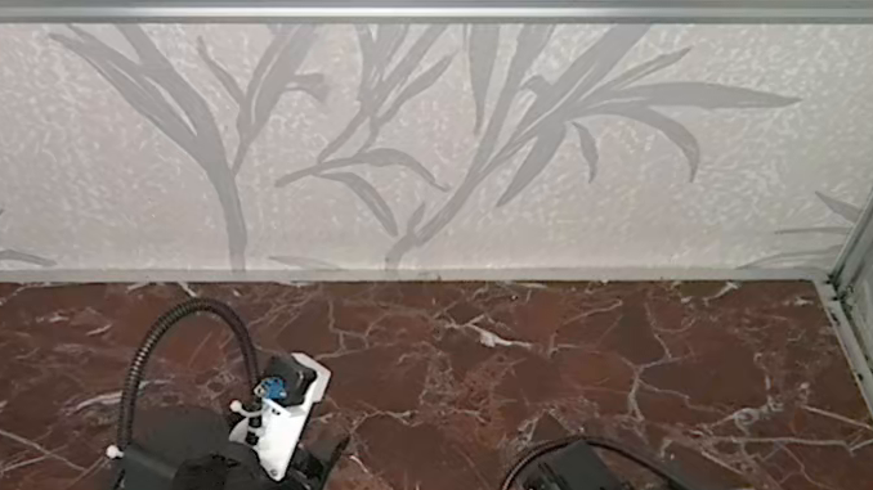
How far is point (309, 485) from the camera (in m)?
0.72
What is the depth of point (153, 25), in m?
1.01
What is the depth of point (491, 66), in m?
1.05
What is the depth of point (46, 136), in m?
1.11
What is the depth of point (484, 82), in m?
1.07
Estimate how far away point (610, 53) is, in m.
1.04
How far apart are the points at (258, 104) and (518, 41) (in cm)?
29.8
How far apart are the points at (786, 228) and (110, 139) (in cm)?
86.3
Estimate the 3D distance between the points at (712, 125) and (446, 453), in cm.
49.8
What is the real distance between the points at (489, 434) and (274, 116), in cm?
44.3
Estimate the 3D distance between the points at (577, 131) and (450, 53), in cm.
19.2
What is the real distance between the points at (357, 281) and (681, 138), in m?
0.43
